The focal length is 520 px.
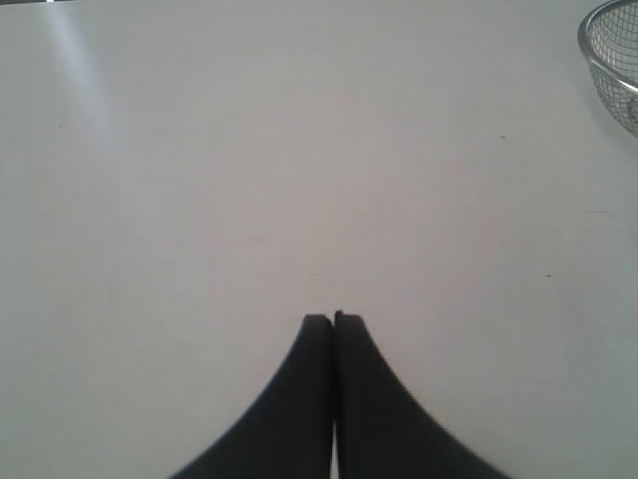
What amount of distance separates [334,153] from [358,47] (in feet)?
0.602

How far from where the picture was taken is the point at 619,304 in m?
0.272

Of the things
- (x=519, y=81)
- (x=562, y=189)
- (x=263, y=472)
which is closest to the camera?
(x=263, y=472)

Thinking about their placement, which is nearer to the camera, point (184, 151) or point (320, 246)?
point (320, 246)

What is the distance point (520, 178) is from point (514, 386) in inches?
6.25

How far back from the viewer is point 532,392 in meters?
0.240

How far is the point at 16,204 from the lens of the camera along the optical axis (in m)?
0.359

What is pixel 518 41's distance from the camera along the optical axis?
0.493 metres

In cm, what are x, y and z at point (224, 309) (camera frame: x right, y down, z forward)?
(-5.1, 3.8, 28.6)

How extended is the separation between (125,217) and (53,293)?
0.068 meters

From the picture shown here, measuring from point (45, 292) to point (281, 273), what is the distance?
13.3cm

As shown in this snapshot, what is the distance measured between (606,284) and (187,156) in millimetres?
288

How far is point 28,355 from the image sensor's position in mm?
271

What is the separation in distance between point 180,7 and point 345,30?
0.697ft

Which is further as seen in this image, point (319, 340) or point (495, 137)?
point (495, 137)

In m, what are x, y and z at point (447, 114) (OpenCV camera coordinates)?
(0.103, -0.100, 0.413)

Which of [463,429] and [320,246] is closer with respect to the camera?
[463,429]

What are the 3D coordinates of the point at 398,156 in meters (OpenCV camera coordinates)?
(0.058, -0.060, 0.376)

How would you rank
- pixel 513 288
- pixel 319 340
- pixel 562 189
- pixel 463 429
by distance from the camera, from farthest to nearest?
pixel 562 189 > pixel 513 288 > pixel 463 429 > pixel 319 340

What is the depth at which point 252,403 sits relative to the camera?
0.247 m

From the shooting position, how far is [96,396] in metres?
0.253

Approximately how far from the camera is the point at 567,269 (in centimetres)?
29.1

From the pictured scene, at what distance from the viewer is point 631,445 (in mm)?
221
